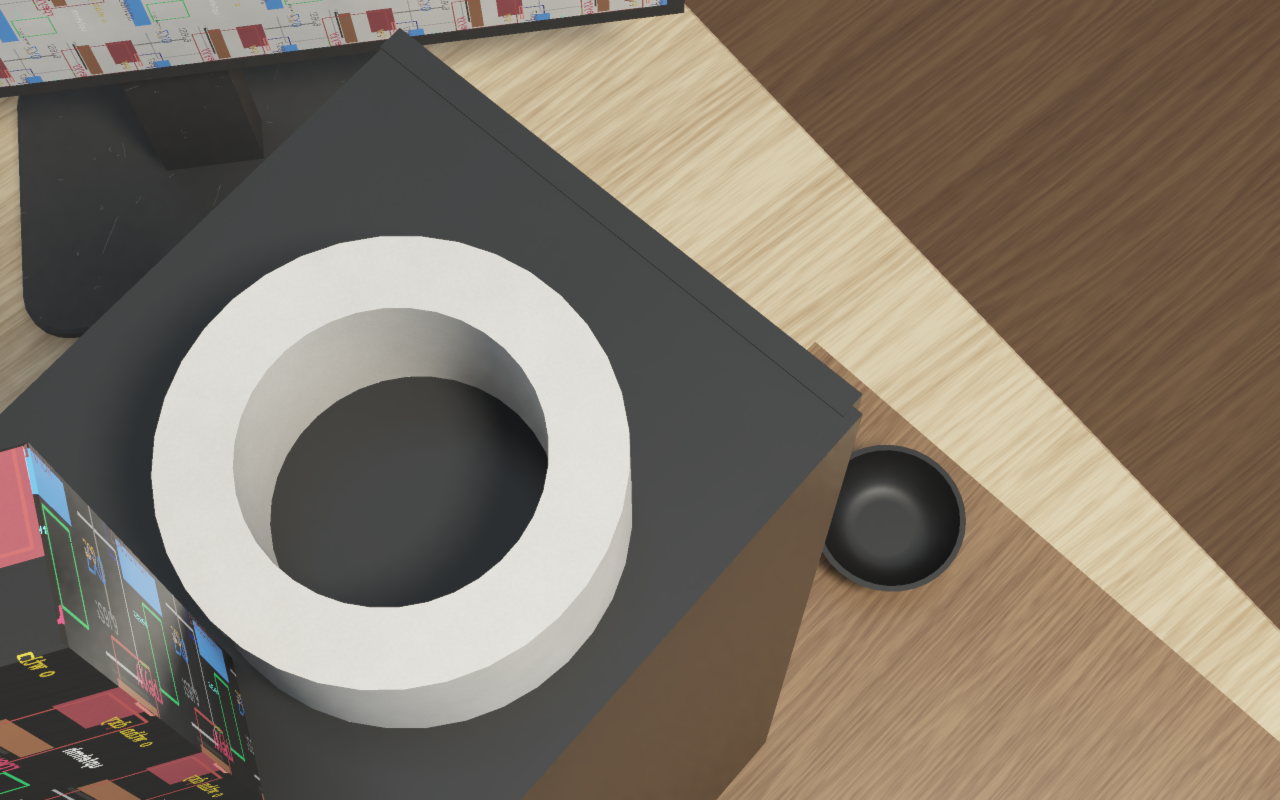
Going straight from the monitor at pixel (190, 113) to the point at (191, 500) covers 613 mm.
The segment joining the point at (751, 295) and the bowl at pixel (895, 520) has a length of 150 mm.
The camera sees the monitor at pixel (190, 113) at a depth of 1036 mm.
Checking the point at (191, 500) against the point at (324, 86), the farther from the camera turns out to be the point at (324, 86).
The scene depth at the bowl at pixel (895, 520) is 1024 mm.
The camera is separated from the point at (28, 146) by 1097 mm.
Comparing the point at (541, 13) with the point at (1125, 204), the nearer to the camera is the point at (541, 13).
